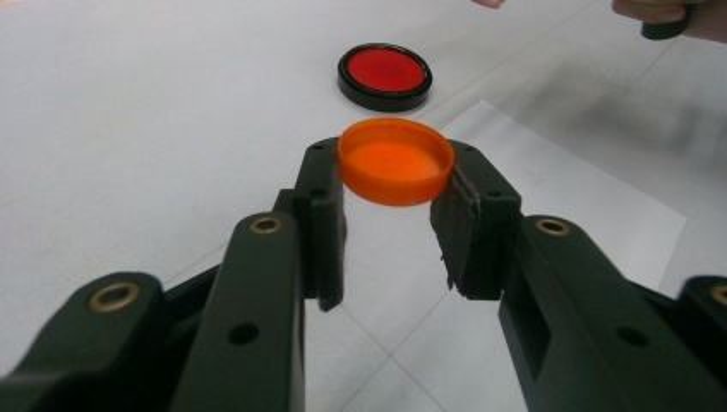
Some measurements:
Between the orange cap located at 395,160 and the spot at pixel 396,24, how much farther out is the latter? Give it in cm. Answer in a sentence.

The additional distance from the camera to the spot at pixel 396,24, beyond the orange cap located at 395,160, is 22.8 cm.

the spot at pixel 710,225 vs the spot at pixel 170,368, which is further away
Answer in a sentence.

As for the spot at pixel 710,225 and the spot at pixel 170,368, the farther away is the spot at pixel 710,225.

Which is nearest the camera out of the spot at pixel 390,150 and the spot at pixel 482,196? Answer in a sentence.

Of the spot at pixel 390,150 and the spot at pixel 482,196, the camera is closer to the spot at pixel 482,196.

